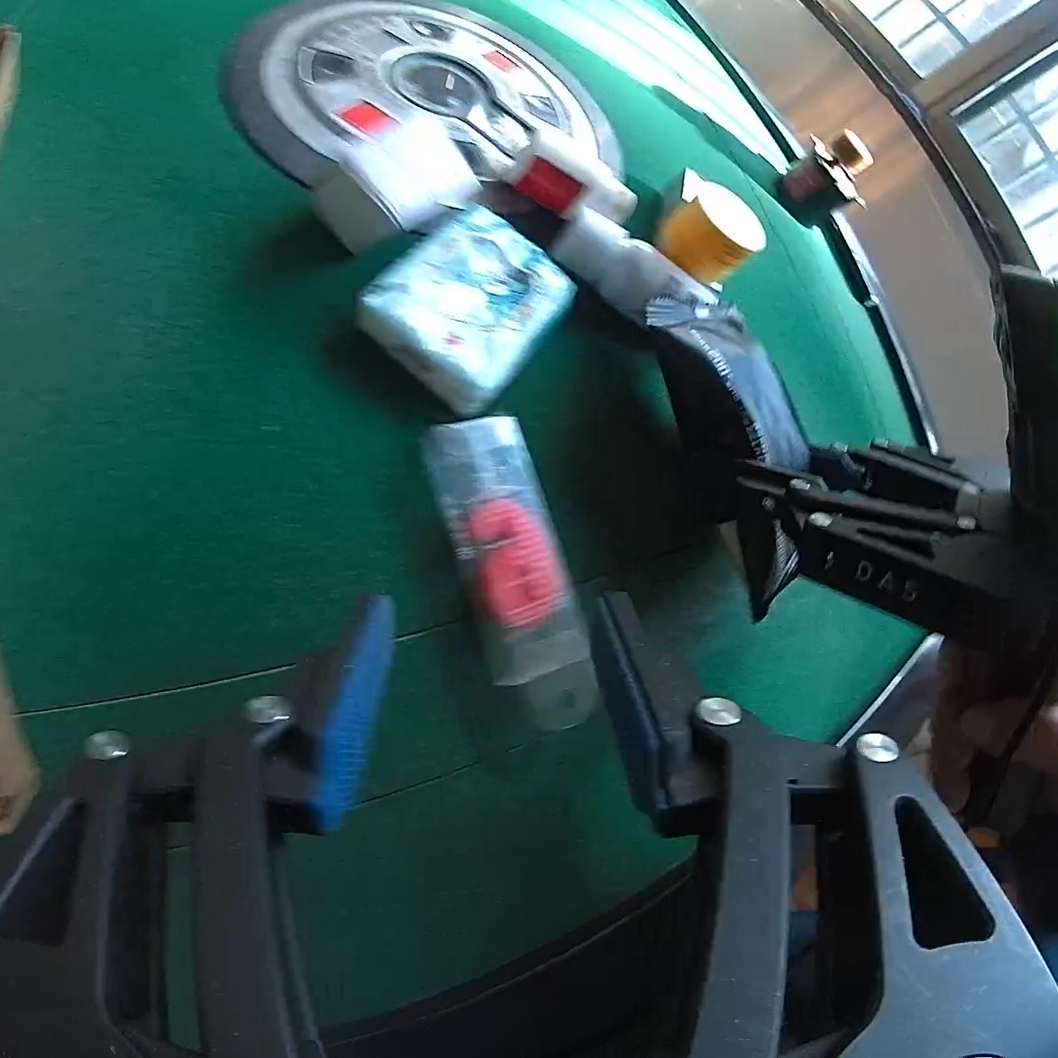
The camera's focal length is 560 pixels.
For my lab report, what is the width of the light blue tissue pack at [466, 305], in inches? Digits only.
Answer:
2.3
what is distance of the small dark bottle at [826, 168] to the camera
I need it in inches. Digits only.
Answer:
13.6
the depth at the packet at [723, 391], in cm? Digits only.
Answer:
19.4
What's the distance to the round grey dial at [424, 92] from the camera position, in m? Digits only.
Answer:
0.240
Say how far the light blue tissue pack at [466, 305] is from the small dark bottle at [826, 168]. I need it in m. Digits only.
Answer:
0.377
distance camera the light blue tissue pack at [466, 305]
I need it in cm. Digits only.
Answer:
19.2
